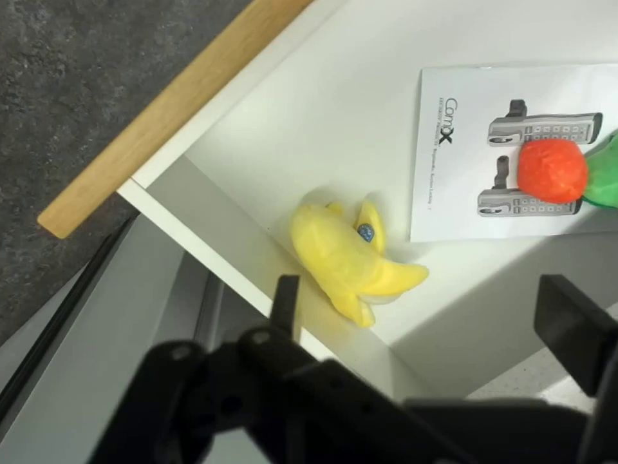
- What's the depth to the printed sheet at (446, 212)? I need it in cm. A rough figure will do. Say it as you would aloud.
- Forty-one centimetres.
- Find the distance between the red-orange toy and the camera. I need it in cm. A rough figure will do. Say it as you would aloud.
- Thirty-five centimetres.
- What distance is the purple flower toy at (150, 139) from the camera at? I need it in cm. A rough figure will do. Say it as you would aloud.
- No purple flower toy in this image.
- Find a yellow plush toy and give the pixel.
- (340, 258)
